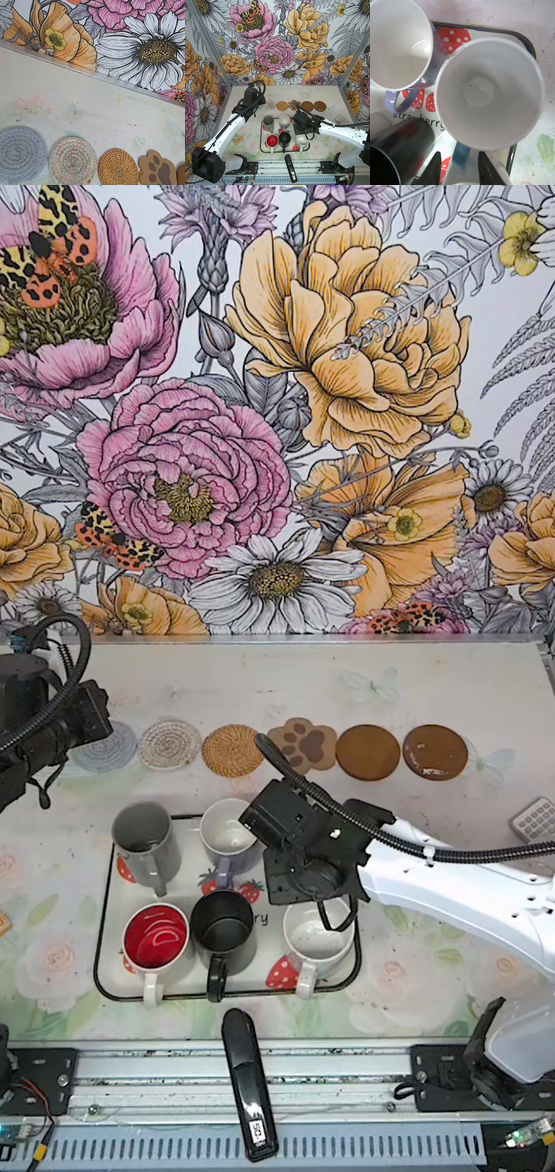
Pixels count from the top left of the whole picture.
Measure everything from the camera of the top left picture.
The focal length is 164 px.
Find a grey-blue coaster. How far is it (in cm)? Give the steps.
Position in the image: (15, 153)
Opposite edges: (9, 126), (20, 182)
Apparent span = √((20 − 9)² + (182 − 126)²) = 57 px
Actual span ≈ 10.9 cm
Distance = focal length × actual span ÷ apparent span = 164 × 10.9 ÷ 57 = 31.4 cm
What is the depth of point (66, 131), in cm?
38.9
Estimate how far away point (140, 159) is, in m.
0.431
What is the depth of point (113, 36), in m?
0.443
